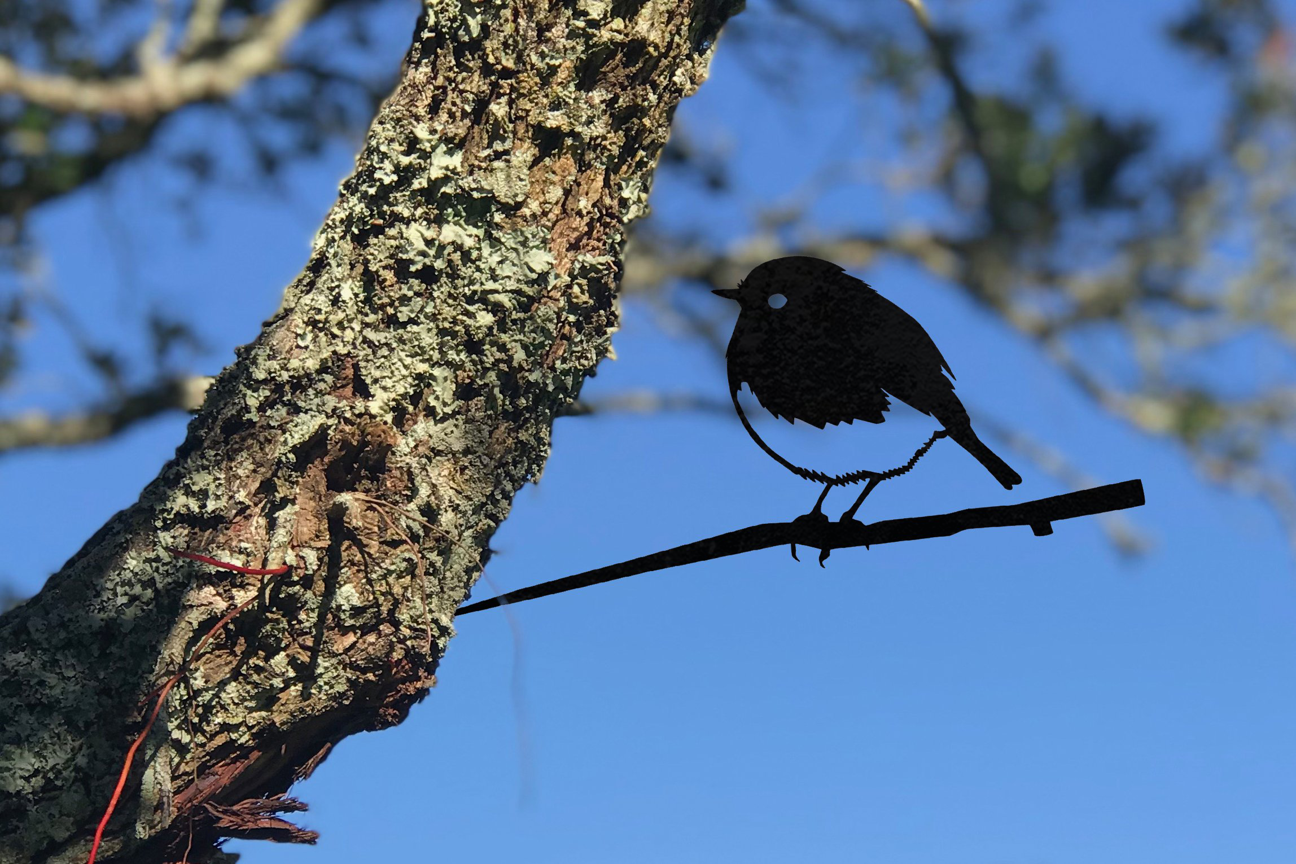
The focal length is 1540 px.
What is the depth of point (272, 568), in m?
0.79
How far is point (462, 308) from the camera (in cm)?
80.6
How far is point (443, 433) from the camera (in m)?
0.82
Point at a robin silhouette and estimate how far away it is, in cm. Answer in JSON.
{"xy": [839, 362], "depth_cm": 59.8}
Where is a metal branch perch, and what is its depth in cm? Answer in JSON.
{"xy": [844, 538], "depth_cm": 61.8}
